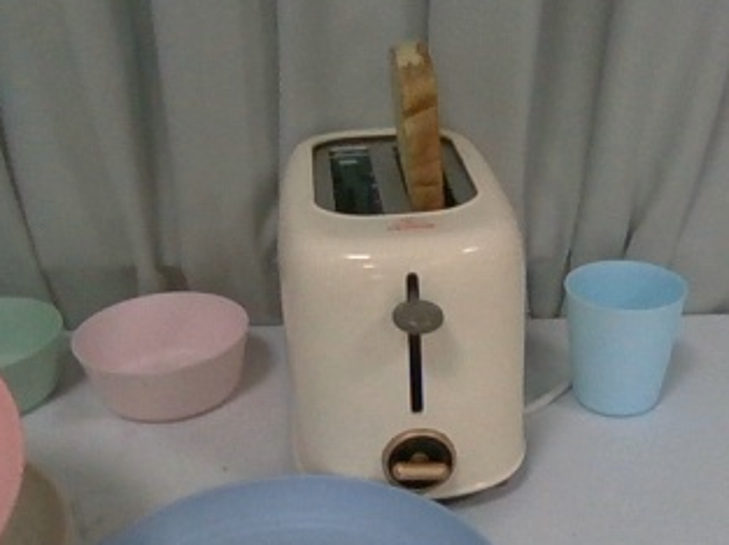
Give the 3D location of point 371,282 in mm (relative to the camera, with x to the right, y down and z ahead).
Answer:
(4, 6, 467)

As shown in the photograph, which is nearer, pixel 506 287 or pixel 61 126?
pixel 506 287

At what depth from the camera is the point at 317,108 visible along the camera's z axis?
0.64 meters

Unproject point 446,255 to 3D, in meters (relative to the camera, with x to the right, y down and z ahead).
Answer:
(0.041, -0.008, 0.466)

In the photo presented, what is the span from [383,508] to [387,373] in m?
0.08

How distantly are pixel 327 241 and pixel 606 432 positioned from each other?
0.24 metres

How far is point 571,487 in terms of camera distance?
1.759ft

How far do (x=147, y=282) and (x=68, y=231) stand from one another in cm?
6.6

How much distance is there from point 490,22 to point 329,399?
0.26 meters

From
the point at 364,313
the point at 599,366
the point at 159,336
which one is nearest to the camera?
the point at 364,313

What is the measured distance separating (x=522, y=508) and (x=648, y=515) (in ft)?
0.23

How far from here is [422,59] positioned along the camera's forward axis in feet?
1.71

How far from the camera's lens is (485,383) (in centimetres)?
49.3

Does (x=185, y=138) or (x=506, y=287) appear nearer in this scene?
(x=506, y=287)

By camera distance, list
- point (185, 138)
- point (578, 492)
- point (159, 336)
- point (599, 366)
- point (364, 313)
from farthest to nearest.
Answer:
1. point (159, 336)
2. point (185, 138)
3. point (599, 366)
4. point (578, 492)
5. point (364, 313)

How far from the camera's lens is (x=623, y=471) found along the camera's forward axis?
1.799ft

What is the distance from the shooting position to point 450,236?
1.549 ft

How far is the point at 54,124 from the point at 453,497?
36.9 cm

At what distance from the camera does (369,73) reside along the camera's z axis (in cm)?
62.8

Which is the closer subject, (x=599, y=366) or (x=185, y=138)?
(x=599, y=366)

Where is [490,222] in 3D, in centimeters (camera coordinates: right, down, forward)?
(6.5, -2.5, 48.3)

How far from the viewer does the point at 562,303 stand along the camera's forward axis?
0.71m

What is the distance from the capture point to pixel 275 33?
2.035 ft
